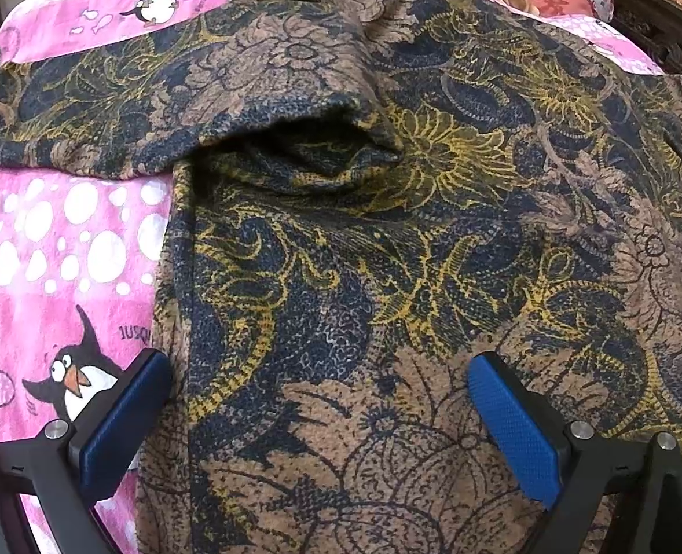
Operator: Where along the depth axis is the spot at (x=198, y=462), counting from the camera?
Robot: About 8 cm.
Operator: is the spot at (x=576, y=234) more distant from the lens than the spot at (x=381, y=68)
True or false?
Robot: False.
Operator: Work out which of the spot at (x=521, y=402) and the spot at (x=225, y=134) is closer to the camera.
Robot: The spot at (x=521, y=402).
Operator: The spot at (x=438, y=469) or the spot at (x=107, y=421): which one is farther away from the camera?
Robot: The spot at (x=438, y=469).
